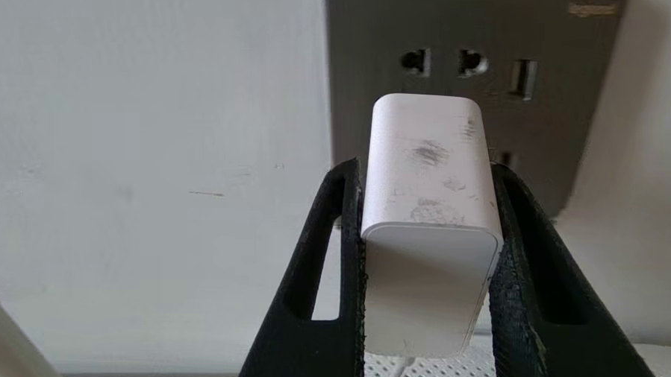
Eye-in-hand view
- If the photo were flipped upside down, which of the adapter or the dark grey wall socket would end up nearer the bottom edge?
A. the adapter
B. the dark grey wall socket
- B
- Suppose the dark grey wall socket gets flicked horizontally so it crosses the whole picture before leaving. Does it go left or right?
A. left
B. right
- A
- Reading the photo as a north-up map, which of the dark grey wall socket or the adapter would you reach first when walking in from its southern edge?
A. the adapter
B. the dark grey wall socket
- A
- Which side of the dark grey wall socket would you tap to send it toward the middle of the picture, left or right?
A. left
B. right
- B
